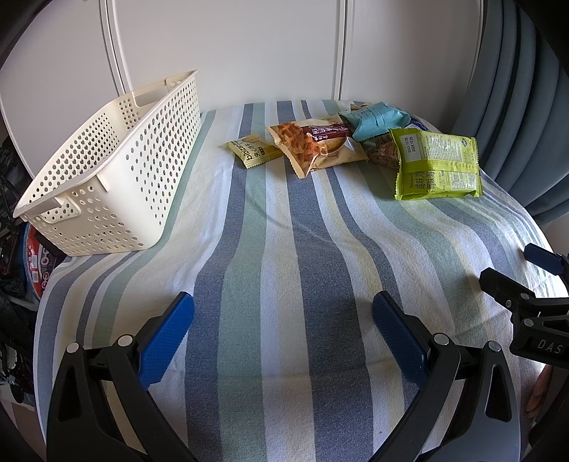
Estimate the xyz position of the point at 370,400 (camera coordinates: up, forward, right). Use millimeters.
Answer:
(-79, 75, 42)

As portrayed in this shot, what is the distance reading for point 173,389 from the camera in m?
0.08

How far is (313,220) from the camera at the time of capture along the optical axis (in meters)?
0.20

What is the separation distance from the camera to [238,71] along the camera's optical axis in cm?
30.7

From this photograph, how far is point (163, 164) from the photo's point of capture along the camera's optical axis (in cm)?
18.0

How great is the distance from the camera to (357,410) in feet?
0.24

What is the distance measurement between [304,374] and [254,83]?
0.42 m

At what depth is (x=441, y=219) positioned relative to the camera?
0.561 feet

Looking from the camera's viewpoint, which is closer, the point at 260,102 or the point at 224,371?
the point at 224,371

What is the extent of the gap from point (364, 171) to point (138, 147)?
0.23m

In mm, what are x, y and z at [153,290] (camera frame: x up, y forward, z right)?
(-37, 122, -84)

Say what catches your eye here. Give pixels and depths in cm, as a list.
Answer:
- small yellow sachet [254,150]: 24.8 cm
- orange snack bag [315,145]: 21.6 cm
- light-blue bag [376,119]: 20.4 cm

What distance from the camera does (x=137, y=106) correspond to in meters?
0.26

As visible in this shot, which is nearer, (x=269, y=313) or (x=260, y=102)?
(x=269, y=313)

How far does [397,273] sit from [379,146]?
0.18 meters

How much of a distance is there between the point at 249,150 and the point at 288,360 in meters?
0.23

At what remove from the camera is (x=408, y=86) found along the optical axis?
0.35 meters

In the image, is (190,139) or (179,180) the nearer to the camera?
(179,180)
